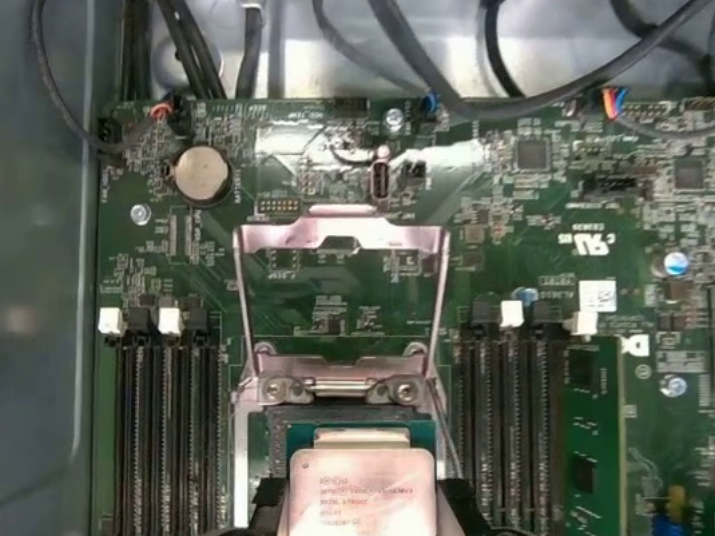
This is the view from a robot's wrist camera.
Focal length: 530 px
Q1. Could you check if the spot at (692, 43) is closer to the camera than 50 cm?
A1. yes

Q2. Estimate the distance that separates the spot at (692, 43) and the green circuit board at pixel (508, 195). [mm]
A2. Just about 89 mm.

